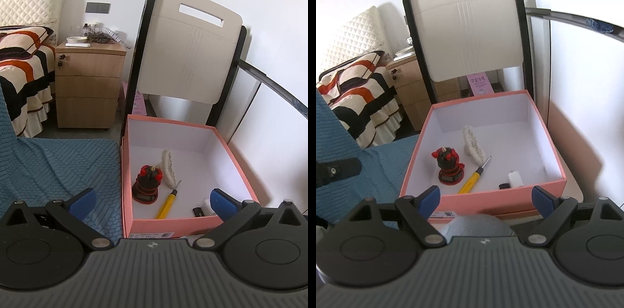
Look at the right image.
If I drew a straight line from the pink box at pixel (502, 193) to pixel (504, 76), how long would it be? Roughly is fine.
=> about 113 cm
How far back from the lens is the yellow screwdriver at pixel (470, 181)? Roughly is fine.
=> about 43 cm
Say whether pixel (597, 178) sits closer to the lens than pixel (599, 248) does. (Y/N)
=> N
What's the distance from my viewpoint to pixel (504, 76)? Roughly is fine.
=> about 119 cm
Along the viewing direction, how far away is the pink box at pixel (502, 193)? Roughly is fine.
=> about 28 cm
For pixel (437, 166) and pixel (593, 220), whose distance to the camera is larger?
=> pixel (437, 166)
